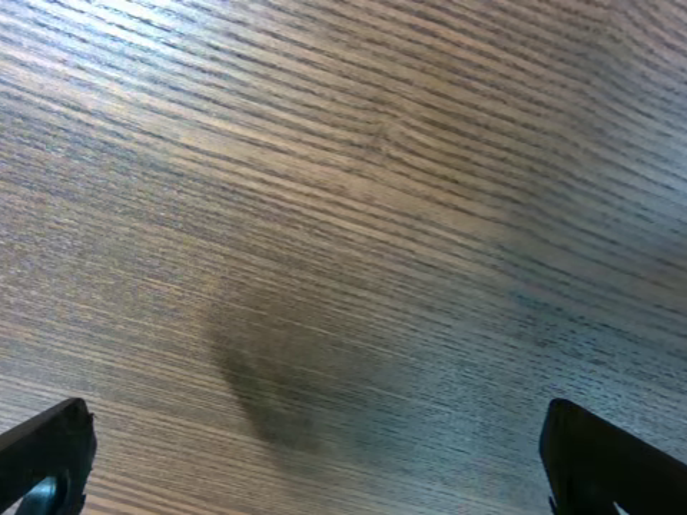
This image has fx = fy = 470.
The distance from the camera to point <252, 219> is 12 cm.
The distance from the camera to point <186, 52> is 10 cm.
The distance from the camera to point <98, 464> is 16 cm.
The distance from the camera to point <432, 265> is 12 cm.
The distance from the camera to point <679, 148> is 11 cm.
